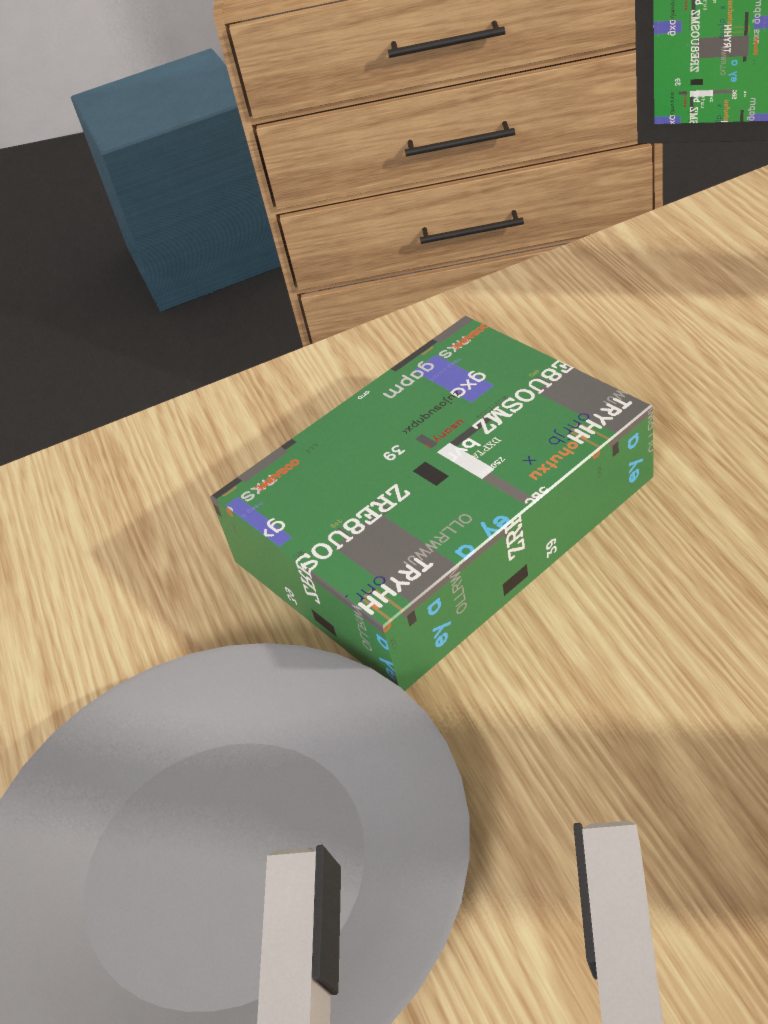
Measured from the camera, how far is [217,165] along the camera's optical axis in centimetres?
231.1

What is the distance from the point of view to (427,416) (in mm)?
581

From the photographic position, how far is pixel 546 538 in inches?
21.58

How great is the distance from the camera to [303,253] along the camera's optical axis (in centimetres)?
182.5

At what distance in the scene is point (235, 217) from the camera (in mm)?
2396

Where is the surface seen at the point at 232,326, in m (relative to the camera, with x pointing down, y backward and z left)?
(-0.382, -2.384, 0.312)

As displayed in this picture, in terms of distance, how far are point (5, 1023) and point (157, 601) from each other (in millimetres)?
219

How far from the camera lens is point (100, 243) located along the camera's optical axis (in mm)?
2719

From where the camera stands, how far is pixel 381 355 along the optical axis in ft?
2.314

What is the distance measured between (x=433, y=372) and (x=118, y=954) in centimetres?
31.7

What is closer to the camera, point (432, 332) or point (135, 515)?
point (135, 515)

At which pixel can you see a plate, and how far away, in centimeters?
[195,829], 48.9 centimeters

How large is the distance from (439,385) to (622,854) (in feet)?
1.279

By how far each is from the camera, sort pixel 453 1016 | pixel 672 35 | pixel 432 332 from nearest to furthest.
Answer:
pixel 453 1016 < pixel 672 35 < pixel 432 332

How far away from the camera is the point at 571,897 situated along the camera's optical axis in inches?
17.47

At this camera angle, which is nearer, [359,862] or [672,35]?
[359,862]

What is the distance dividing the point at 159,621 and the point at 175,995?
0.195 m

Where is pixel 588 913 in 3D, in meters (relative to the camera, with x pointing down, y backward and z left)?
(0.078, -0.226, -0.040)
